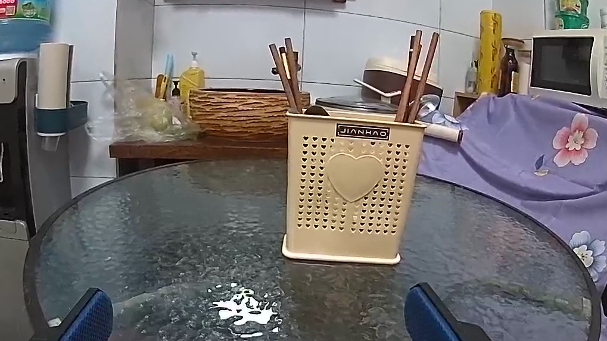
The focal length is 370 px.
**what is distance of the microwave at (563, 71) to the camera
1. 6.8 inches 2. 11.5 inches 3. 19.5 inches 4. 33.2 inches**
4

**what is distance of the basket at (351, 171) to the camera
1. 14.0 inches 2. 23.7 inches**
1

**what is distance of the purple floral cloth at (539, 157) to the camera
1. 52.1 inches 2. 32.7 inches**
2

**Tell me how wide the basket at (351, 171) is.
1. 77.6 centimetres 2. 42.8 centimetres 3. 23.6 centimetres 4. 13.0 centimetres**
4

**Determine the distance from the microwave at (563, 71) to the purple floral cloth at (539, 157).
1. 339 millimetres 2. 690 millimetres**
1

